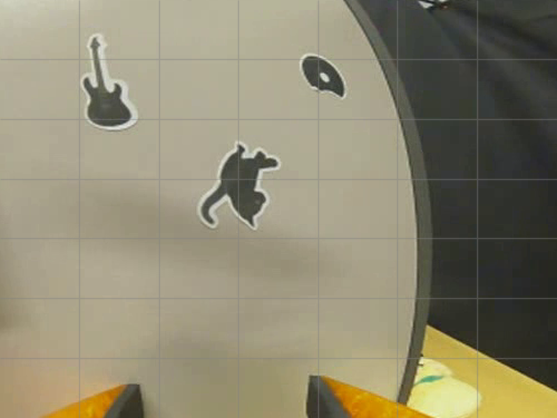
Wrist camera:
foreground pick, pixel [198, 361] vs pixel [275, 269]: pixel [198, 361]
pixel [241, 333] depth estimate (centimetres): 15.1
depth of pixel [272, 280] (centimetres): 16.1
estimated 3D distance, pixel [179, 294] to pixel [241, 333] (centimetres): 3.6
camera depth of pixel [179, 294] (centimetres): 13.6
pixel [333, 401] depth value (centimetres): 11.6
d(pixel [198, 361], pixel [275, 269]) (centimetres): 5.8
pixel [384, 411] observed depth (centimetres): 10.3
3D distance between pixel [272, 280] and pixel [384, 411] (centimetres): 8.2
